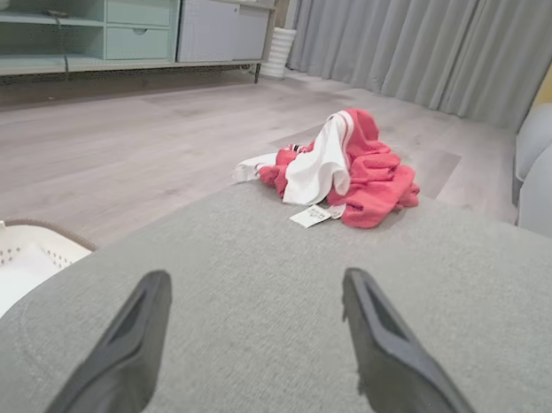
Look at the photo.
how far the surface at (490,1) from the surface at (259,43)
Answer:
1811 mm
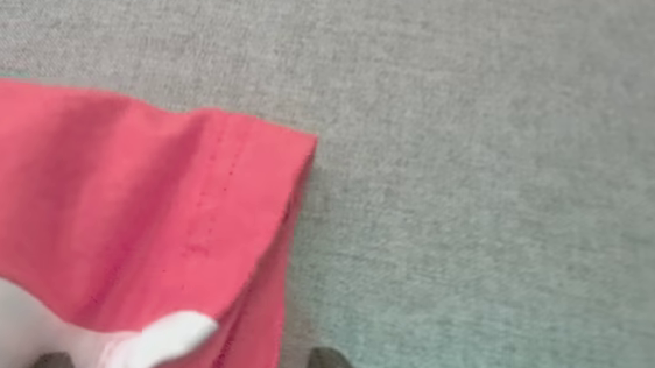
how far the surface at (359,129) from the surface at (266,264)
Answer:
47 mm
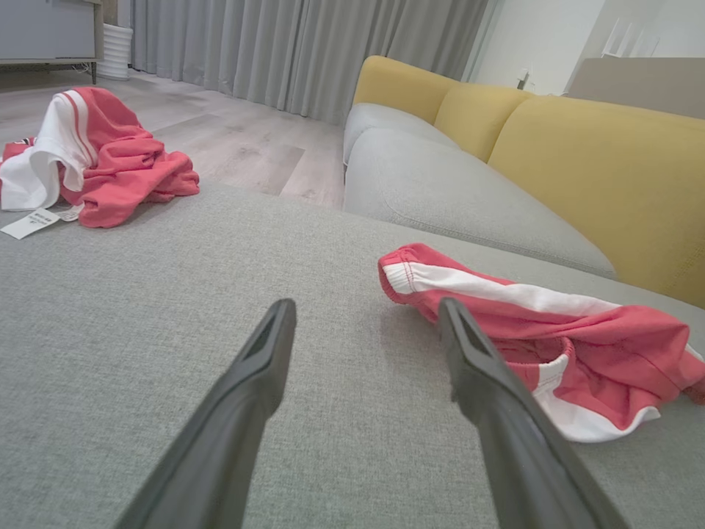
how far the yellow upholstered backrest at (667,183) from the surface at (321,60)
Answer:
3329 mm
